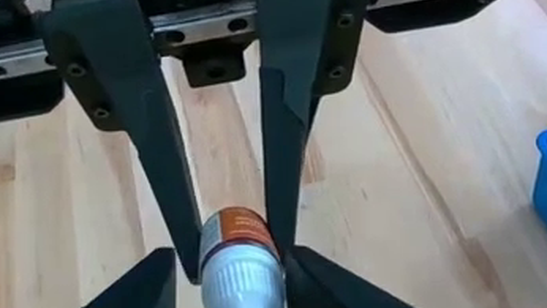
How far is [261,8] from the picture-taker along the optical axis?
0.451 ft

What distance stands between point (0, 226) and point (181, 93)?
168 mm

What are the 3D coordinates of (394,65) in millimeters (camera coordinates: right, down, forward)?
(88, -65, 409)

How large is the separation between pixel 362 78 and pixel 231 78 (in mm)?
233

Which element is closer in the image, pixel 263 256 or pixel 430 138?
pixel 263 256

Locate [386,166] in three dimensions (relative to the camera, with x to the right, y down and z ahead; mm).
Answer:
(73, 9, 357)

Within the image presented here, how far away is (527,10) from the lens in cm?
43.3

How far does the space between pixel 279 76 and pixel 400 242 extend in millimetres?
215

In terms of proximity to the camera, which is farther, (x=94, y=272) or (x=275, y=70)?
(x=94, y=272)

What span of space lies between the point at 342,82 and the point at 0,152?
312mm

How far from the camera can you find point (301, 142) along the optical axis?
5.30 inches

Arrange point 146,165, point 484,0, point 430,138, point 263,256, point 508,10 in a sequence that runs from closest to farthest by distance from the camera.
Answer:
point 263,256 < point 146,165 < point 484,0 < point 430,138 < point 508,10

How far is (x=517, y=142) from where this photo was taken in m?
0.36

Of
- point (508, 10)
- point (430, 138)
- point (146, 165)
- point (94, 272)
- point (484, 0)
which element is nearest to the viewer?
point (146, 165)

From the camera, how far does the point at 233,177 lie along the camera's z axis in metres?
0.36

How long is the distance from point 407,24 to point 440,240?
17.1cm

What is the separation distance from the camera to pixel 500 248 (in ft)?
1.05

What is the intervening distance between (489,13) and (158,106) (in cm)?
36.9

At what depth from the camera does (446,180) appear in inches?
13.74

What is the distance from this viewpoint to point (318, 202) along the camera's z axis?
0.34m

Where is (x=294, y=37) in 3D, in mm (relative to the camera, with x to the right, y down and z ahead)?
(5, -30, 139)

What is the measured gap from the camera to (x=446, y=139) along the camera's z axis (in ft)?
1.20

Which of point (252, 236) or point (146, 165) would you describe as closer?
point (252, 236)
